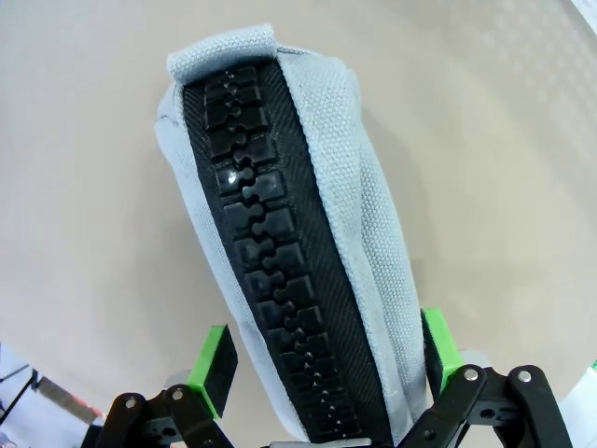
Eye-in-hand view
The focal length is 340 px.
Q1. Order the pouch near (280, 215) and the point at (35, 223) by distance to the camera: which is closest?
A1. The pouch near (280, 215).

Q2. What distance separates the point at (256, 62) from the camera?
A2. Roughly 78 mm.

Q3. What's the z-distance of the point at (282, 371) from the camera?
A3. Roughly 88 mm.

